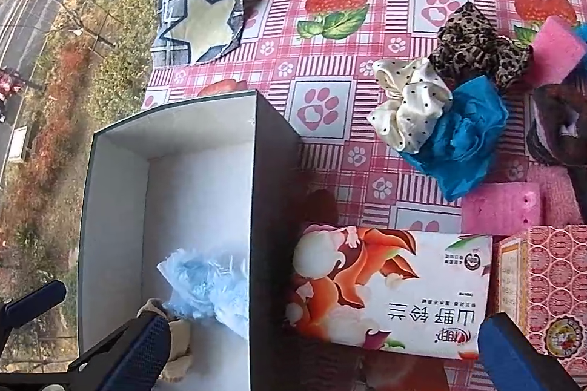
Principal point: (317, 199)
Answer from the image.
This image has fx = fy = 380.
Input: Using a camera-centered coordinate system with x right, y down, z forward, where is the tissue pack, in inches?
Output: 1.8, 2.3, 10.6
